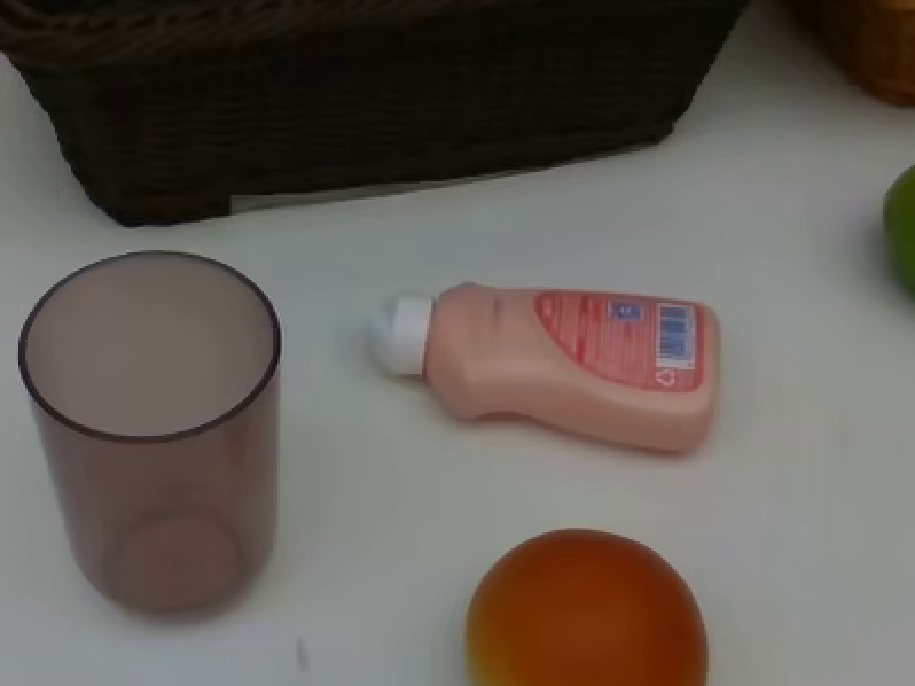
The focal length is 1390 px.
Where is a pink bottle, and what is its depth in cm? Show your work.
Position in the image: (618, 368)
Opposite edges: (376, 336), (715, 381)
Size in the image = √((715 - 376)² + (381 - 336)²) = 342 px
Actual size ≈ 11.1 cm
Depth = focal length · actual size / size in the image = 1390 · 11.1 / 342 = 45.1 cm
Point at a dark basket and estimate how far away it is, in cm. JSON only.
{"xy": [205, 74], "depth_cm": 46.4}
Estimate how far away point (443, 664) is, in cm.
42.0
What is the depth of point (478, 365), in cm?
45.5
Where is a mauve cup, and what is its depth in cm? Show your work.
Position in the image: (147, 356)
Opposite edges: (150, 253), (150, 611)
Size in the image = 611 - 253 = 358 px
Actual size ≈ 10.6 cm
Depth = focal length · actual size / size in the image = 1390 · 10.6 / 358 = 41.2 cm
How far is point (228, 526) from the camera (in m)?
0.389
